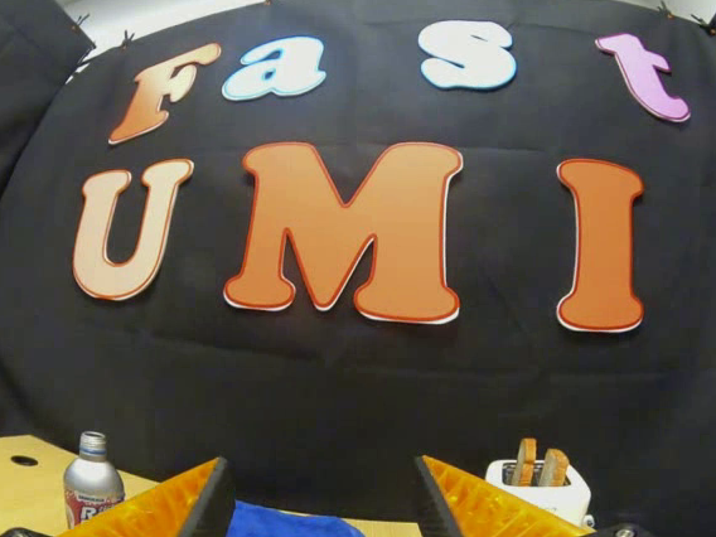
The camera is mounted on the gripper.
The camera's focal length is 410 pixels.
[request] How far away does the bottle at column 92, row 479 sit from the point where this was shot?
(A) 39.0 cm
(B) 25.2 cm
[reply] (B) 25.2 cm
[request] Pixel column 167, row 66 — depth?
(A) 77.5 cm
(B) 138.1 cm
[reply] (A) 77.5 cm
[request] How far off is pixel column 308, row 424 from the bottle at column 92, row 479?
(A) 151.7 cm
(B) 327.3 cm
(C) 70.3 cm
(D) 32.6 cm
[reply] (D) 32.6 cm
